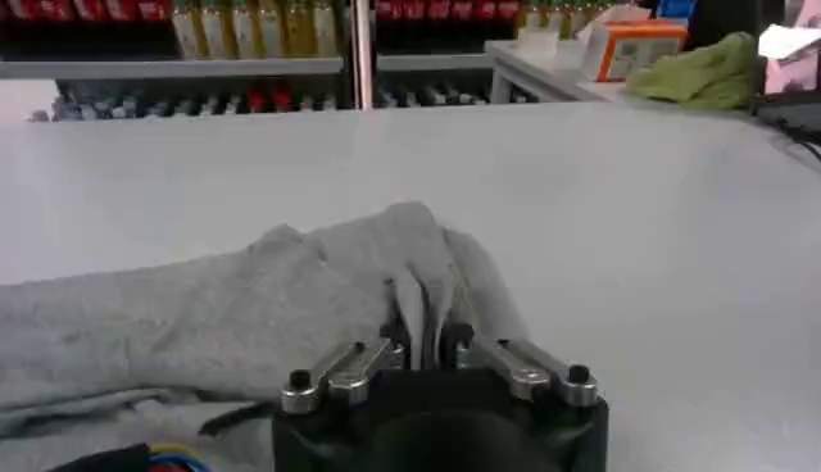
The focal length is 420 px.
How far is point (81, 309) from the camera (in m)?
0.224
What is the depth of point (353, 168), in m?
0.398
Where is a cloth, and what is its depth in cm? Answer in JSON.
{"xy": [706, 77], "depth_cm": 61.1}
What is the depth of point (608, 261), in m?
0.295
